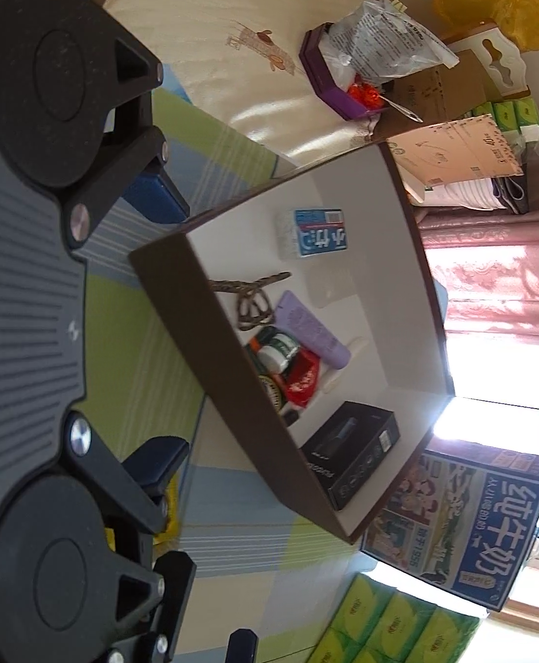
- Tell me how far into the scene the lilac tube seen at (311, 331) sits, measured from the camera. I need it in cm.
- About 40.3 cm
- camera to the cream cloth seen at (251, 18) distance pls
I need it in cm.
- About 64.9 cm
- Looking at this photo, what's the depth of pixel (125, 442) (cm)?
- About 30.1 cm
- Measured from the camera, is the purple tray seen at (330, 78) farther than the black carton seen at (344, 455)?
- Yep
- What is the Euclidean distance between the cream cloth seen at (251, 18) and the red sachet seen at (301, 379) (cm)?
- About 86.0 cm
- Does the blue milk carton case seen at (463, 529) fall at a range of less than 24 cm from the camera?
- Nope
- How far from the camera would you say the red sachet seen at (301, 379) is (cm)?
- About 38.2 cm
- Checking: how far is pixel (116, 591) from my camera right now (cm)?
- About 6.1 cm
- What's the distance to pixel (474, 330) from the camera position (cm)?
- About 136.0 cm
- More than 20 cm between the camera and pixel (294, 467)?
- Yep
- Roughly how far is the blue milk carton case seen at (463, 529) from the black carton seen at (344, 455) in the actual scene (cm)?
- About 23.3 cm
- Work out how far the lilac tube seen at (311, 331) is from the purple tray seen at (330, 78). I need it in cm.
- About 72.6 cm
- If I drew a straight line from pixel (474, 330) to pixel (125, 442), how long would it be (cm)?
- About 145.1 cm
